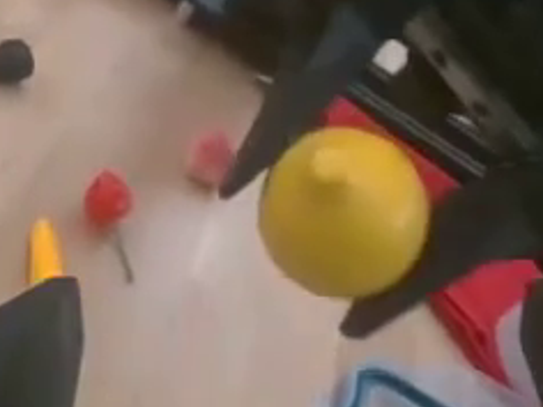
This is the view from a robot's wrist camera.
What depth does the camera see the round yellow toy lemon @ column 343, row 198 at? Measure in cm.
Around 18.2 cm.
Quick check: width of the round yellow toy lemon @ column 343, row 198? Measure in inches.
The round yellow toy lemon @ column 343, row 198: about 1.6 in.
